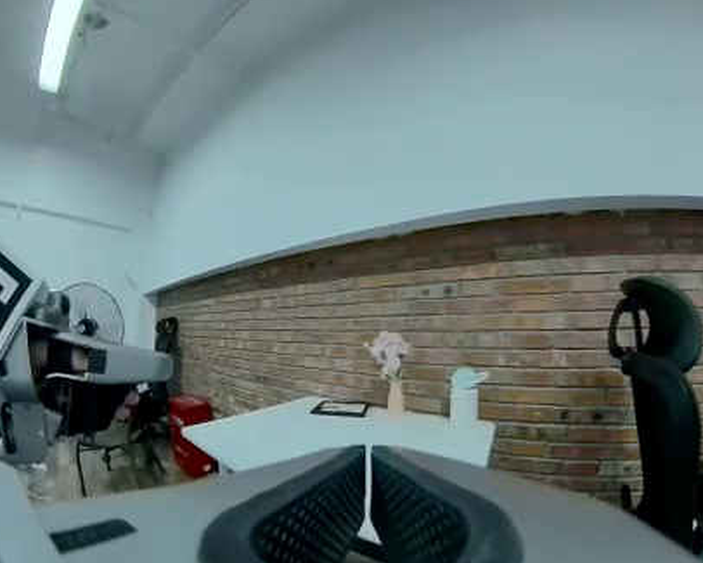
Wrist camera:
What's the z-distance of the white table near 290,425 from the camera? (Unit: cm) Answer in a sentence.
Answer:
Seen from the camera, the white table near 290,425 lies at a depth of 74.7 centimetres.
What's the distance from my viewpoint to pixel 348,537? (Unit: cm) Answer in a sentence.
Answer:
Relative to the camera, pixel 348,537 sits at a depth of 7.7 centimetres.
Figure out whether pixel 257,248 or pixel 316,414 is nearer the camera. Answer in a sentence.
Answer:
Between pixel 316,414 and pixel 257,248, the lens is nearest to pixel 316,414.
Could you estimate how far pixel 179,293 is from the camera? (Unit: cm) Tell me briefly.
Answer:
The camera sees pixel 179,293 at a depth of 217.8 centimetres.
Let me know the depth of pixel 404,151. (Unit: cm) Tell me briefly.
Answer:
Measured from the camera, pixel 404,151 is 90.1 centimetres away.
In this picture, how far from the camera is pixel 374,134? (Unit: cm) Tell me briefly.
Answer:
The picture puts pixel 374,134 at a depth of 99.4 centimetres.
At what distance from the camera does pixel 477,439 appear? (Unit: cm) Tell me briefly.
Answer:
Measured from the camera, pixel 477,439 is 58.4 centimetres away.
